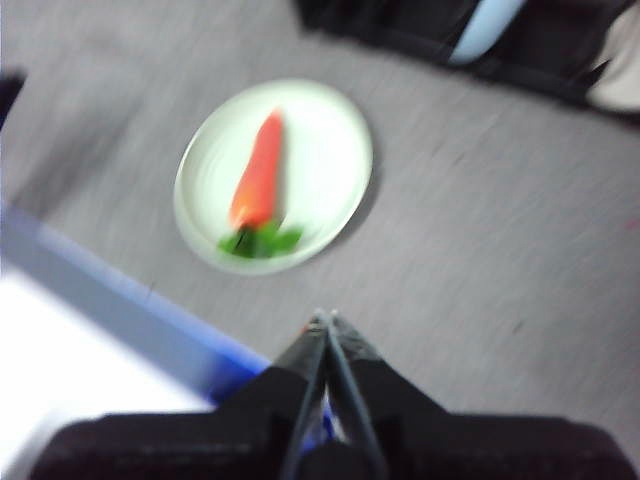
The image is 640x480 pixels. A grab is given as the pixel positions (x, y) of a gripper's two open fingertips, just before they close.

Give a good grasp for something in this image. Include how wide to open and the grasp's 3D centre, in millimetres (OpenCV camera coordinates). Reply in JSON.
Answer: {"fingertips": [[237, 172], [293, 175]], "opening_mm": 62, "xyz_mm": [-66, -68, 469]}

